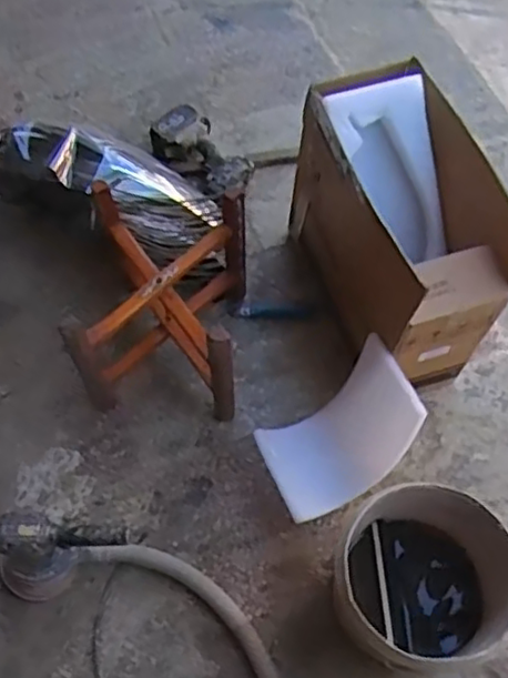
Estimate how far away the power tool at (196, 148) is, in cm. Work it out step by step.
Edge pixels: (167, 111), (243, 186)
Real span across the view: about 24.6 cm
Span in the image = sqrt((243 - 167)^2 + (186 - 111)^2) = 107 px
Focal length: about 720 px
Depth = focal length * real span / span in the image = 720 * 24.6 / 107 = 165.5 cm
